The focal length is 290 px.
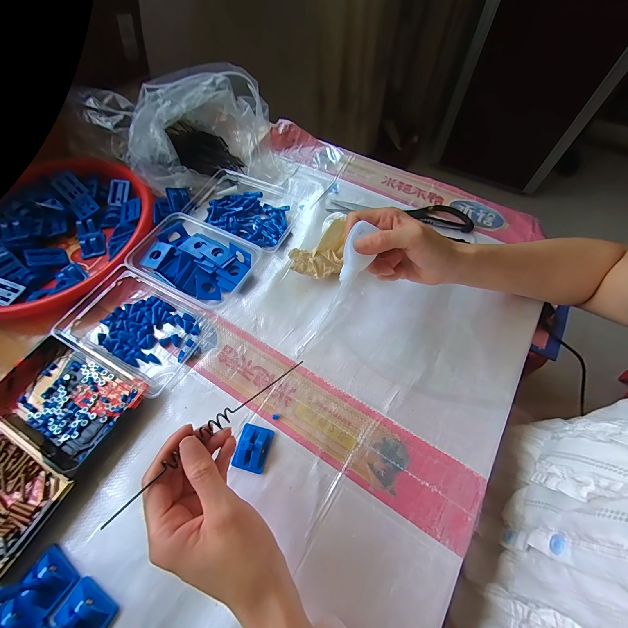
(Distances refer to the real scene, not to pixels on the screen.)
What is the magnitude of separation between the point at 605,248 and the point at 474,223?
0.162 metres

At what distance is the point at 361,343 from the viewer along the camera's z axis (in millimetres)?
365

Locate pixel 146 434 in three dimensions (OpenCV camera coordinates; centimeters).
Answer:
(-19.1, 13.7, 32.6)

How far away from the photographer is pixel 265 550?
7.93 inches

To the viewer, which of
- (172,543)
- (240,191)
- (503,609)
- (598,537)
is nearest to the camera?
(172,543)

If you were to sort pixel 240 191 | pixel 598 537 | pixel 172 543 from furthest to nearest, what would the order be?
1. pixel 240 191
2. pixel 598 537
3. pixel 172 543

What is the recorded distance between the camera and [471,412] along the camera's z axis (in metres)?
0.324

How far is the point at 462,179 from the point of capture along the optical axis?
1.690 meters

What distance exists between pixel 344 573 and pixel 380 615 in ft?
0.131

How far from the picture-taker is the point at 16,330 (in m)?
0.391

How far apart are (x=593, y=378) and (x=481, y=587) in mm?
1347

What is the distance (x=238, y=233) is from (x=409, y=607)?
18.69 inches

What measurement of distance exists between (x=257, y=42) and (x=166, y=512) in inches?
68.06

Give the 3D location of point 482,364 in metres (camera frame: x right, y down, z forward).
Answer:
(0.207, 0.063, 0.350)

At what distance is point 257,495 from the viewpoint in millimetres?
292

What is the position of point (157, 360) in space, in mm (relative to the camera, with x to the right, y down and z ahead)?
(-200, 60, 364)

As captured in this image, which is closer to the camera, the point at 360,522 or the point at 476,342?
the point at 360,522

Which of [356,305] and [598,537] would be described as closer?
[598,537]

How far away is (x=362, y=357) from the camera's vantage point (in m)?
0.357

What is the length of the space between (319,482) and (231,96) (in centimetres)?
60.4

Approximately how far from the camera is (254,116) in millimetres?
501

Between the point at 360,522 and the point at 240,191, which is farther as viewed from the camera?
the point at 240,191

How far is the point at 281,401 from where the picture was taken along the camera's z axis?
1.097ft
